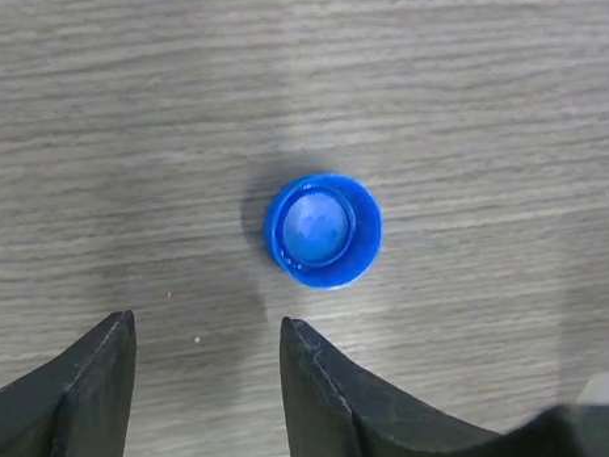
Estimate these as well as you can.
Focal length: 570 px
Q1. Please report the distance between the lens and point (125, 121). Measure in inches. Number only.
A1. 5.6

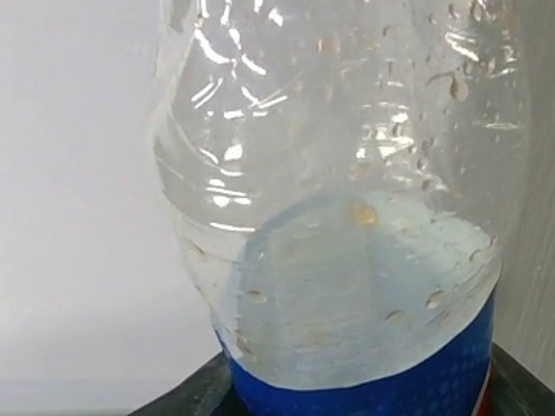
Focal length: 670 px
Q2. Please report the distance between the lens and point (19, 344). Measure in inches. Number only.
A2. 29.3

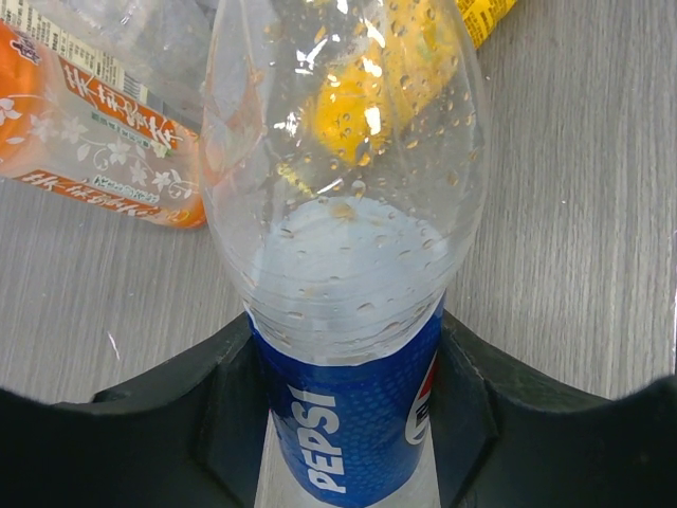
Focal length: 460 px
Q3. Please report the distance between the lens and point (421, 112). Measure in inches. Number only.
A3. 3.0

